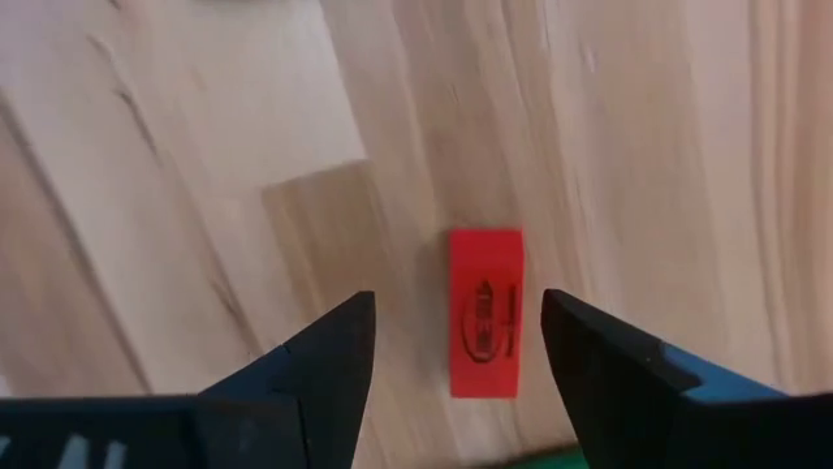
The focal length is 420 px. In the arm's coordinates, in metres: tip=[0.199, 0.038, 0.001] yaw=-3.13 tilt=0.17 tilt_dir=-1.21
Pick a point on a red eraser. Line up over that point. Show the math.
Red eraser: pixel (488, 310)
Going straight down, the gripper lands at: (464, 294)
Gap right in the picture ≈ 0.007 m
Gap up in the picture ≈ -0.005 m
Picture right, in the arm's axes = (cos(yaw), sin(yaw)) = (cos(-3.13), sin(-3.13)) = (-1.000, -0.012)
Picture up, in the arm's axes = (-sin(yaw), cos(yaw)) = (0.012, -1.000)
Move = gap right × picture right + gap up × picture up = 0.007 × (-1.000, -0.012) + (-0.005) × (0.012, -1.000) = (-0.007, 0.005) m
New position = tip + move = (0.199, 0.038) + (-0.007, 0.005) = (0.192, 0.043) m
Distance to move = √((-0.007)² + 0.005²) = 0.009 m
Lined up already (within 0.02 m)? 0.009 < 0.02, so yes
